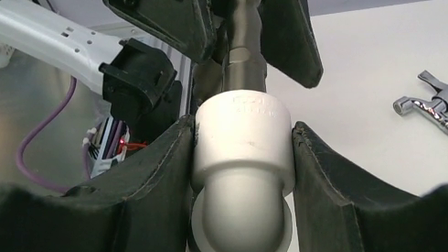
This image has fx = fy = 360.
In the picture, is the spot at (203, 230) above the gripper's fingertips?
nope
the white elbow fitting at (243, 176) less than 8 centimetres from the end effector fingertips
yep
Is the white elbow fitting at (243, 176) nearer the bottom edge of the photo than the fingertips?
yep
